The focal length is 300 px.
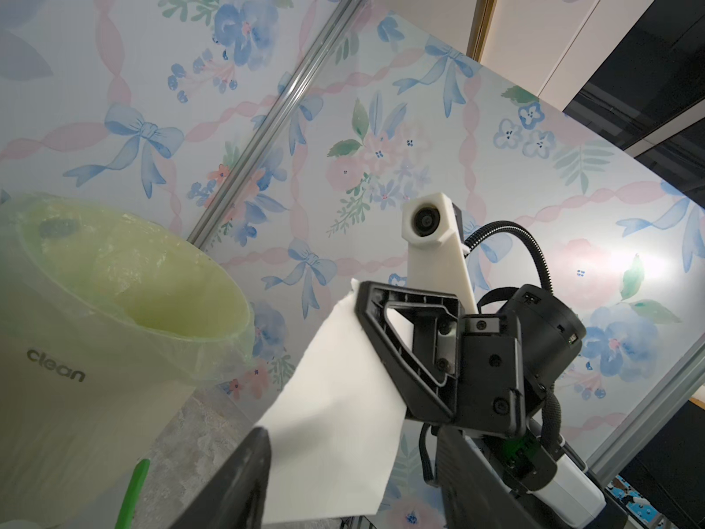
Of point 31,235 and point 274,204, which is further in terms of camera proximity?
point 274,204

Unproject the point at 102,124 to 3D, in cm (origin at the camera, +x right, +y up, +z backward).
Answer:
(-41.2, 21.5, -49.5)

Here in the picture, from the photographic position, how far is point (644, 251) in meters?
0.586

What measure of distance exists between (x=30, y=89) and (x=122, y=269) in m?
0.246

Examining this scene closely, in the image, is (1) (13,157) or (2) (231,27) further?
(2) (231,27)

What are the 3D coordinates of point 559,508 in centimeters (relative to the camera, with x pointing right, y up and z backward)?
(23.3, -25.7, -32.5)

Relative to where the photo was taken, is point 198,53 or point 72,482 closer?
point 72,482

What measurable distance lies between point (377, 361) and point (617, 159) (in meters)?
0.741

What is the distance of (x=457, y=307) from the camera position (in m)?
0.171

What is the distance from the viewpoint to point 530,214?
62.9 cm

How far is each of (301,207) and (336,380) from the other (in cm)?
68.8

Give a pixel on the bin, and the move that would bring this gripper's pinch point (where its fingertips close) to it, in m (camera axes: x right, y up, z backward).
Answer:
(75, 329), offset (-0.241, -0.001, -0.163)

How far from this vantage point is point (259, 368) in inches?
30.43

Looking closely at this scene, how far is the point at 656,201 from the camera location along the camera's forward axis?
0.581 m

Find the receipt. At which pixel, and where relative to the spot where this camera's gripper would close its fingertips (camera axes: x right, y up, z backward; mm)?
(340, 403), offset (-5, 2, -18)

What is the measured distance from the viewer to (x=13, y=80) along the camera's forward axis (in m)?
0.388

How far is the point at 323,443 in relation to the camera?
10.5 cm

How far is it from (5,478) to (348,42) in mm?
919

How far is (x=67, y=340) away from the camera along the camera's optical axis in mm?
262
